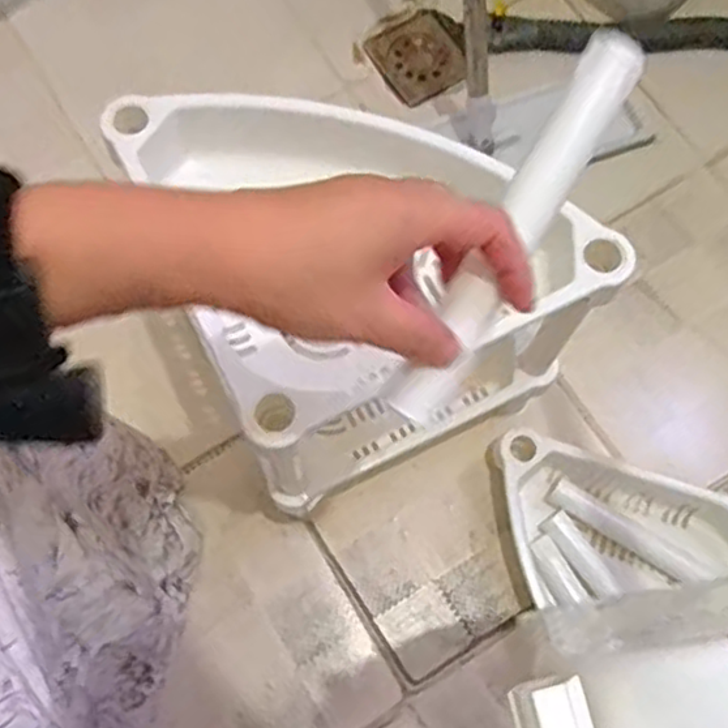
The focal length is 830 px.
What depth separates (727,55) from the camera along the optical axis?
1057 millimetres

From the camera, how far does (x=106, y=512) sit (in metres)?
0.659

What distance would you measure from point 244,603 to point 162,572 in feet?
0.295

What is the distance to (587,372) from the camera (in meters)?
0.930

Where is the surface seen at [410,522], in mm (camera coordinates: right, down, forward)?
(46, 159, 833)

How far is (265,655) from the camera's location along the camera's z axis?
0.784 metres

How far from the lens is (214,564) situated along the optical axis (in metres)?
0.817

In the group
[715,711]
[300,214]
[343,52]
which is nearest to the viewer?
[715,711]

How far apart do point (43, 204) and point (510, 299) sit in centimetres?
19.6

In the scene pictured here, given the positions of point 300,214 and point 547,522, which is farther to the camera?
point 547,522

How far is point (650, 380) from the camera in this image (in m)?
0.914

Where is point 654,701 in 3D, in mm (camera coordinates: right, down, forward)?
(97, 113, 280)

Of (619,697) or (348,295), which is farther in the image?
(348,295)

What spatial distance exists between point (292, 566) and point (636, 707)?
558mm

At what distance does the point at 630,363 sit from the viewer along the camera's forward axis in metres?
0.922

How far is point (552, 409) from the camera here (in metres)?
0.867

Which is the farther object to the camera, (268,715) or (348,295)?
(268,715)

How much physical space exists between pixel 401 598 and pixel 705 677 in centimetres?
55.2

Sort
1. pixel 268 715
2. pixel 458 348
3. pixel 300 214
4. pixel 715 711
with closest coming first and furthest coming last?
pixel 715 711, pixel 300 214, pixel 458 348, pixel 268 715

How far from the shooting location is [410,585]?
80.9cm

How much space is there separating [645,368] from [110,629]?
0.622m

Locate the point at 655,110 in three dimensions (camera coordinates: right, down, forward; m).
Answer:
(0.345, -0.301, 1.001)

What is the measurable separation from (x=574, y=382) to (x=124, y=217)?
718 millimetres
